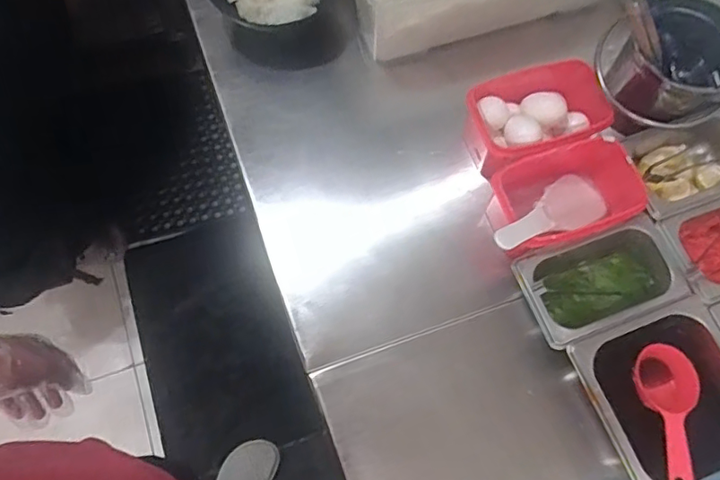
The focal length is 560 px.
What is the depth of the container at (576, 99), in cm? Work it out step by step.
Edges: (465, 140), (600, 84)
Physical size ≈ 18.2 cm
Size in the image = sqrt((600 - 465)^2 + (140 - 84)^2) = 146 px
Distance = focal length * physical size / size in the image = 560 * 18.2 / 146 = 69.8 cm
